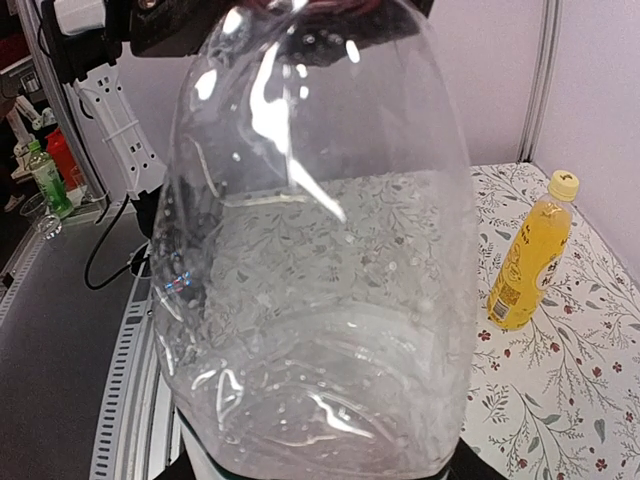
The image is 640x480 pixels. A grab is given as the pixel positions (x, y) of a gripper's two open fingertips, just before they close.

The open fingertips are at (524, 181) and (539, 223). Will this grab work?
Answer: No

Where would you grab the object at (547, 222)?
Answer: [[532, 195], [577, 217]]

